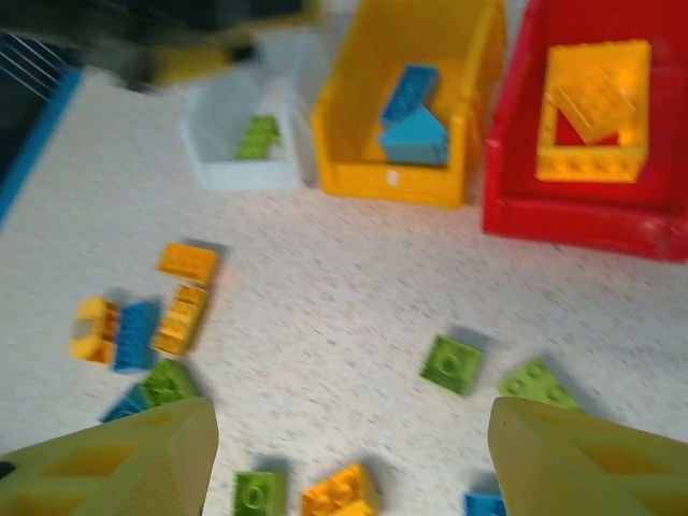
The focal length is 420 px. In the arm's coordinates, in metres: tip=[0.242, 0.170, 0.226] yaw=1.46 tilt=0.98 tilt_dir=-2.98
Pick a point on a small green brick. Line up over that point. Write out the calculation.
Small green brick: at (453, 364)
Where the gripper would land: (475, 452)
Error right in the image: about -0.005 m
Error up in the image: about 0.053 m
Image right, in the arm's axes = (cos(yaw), sin(yaw)) = (cos(1.46), sin(1.46)) = (0.111, 0.994)
Image up, in the arm's axes = (-sin(yaw), cos(yaw)) = (-0.994, 0.111)
Move = error right * image right + error up * image up = -0.005 * (0.111, 0.994) + 0.053 * (-0.994, 0.111) = (-0.053, 0.001) m
New position = tip + move = (0.242, 0.170) + (-0.053, 0.001) = (0.189, 0.171) m
Distance to move = sqrt((-0.053)^2 + 0.001^2) = 0.053 m
Already lined up (within 0.02 m)? 0.053 >= 0.02, so no
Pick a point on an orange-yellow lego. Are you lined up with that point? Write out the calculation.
Orange-yellow lego: at (347, 493)
Where the gripper would land: (475, 452)
Error right in the image: about -0.079 m
Error up in the image: about -0.023 m
Image right, in the arm's axes = (cos(yaw), sin(yaw)) = (cos(1.46), sin(1.46)) = (0.111, 0.994)
Image up, in the arm's axes = (-sin(yaw), cos(yaw)) = (-0.994, 0.111)
Move = error right * image right + error up * image up = -0.079 * (0.111, 0.994) + (-0.023) * (-0.994, 0.111) = (0.014, -0.081) m
New position = tip + move = (0.242, 0.170) + (0.014, -0.081) = (0.256, 0.089) m
Distance to move = sqrt(0.014^2 + (-0.081)^2) = 0.082 m
Lined up (within 0.02 m)? 0.082 >= 0.02, so no
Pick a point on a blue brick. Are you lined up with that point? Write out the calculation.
Blue brick: at (416, 85)
Where the gripper would land: (475, 452)
Error right in the image: about -0.005 m
Error up in the image: about 0.295 m
Image right, in the arm's axes = (cos(yaw), sin(yaw)) = (cos(1.46), sin(1.46)) = (0.111, 0.994)
Image up, in the arm's axes = (-sin(yaw), cos(yaw)) = (-0.994, 0.111)
Move = error right * image right + error up * image up = -0.005 * (0.111, 0.994) + 0.295 * (-0.994, 0.111) = (-0.294, 0.028) m
New position = tip + move = (0.242, 0.170) + (-0.294, 0.028) = (-0.052, 0.198) m
Distance to move = sqrt((-0.294)^2 + 0.028^2) = 0.295 m
Lined up (within 0.02 m)? 0.295 >= 0.02, so no
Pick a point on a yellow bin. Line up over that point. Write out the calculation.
Yellow bin: at (457, 37)
Where the gripper would land: (475, 452)
Error right in the image: about 0.036 m, after correcting for the viewing angle (in raw pixels, the point is left of the landing spot)
Error up in the image: about 0.333 m
Image right, in the arm's axes = (cos(yaw), sin(yaw)) = (cos(1.46), sin(1.46)) = (0.111, 0.994)
Image up, in the arm's axes = (-sin(yaw), cos(yaw)) = (-0.994, 0.111)
Move = error right * image right + error up * image up = 0.036 * (0.111, 0.994) + 0.333 * (-0.994, 0.111) = (-0.327, 0.073) m
New position = tip + move = (0.242, 0.170) + (-0.327, 0.073) = (-0.085, 0.243) m
Distance to move = sqrt((-0.327)^2 + 0.073^2) = 0.335 m
Already lined up (within 0.02 m)? 0.335 >= 0.02, so no
